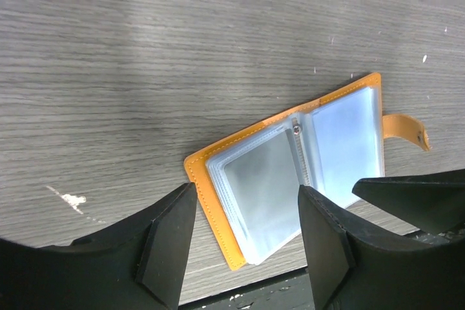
Swinging the camera left or right: which one points it more at the card holder seen at (312, 146)?
Answer:
right
Suppose a fan blew on the card holder seen at (312, 146) from the side that faces away from the centre of the picture. Which way would it get pushed, left or right?
Answer:
left
